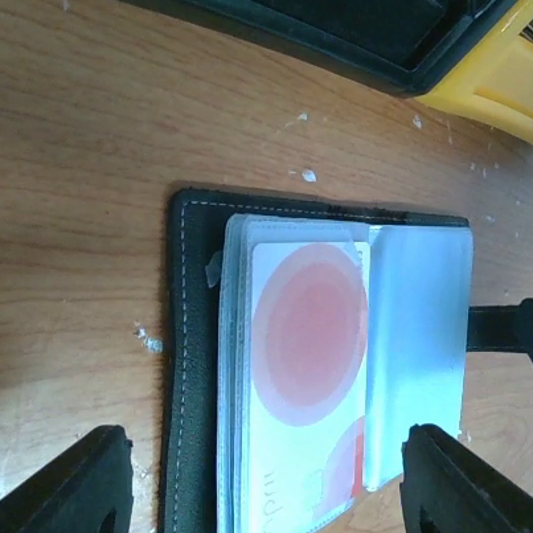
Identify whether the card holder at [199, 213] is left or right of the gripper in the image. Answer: left
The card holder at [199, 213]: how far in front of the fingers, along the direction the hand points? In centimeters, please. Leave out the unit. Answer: 5.5
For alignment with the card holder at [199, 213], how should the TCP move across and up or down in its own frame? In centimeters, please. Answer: 1.7 left, 2.8 up
